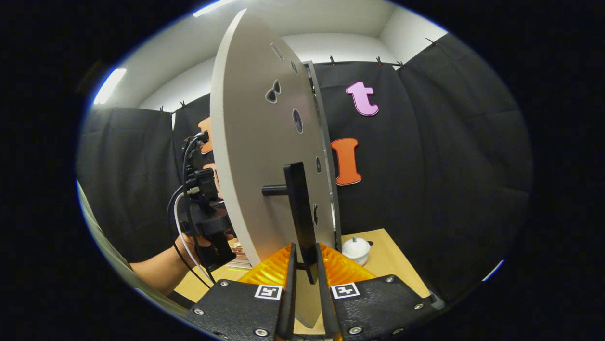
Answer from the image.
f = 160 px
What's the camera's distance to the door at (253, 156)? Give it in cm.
Approximately 13.8cm.

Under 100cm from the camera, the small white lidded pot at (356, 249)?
Yes.

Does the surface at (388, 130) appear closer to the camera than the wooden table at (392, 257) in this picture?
No.

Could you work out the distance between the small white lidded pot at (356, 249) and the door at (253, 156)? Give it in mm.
Approximately 656mm.

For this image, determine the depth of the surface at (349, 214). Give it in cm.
Approximately 101.6cm.

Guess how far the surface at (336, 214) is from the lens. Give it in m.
Approximately 0.488m.

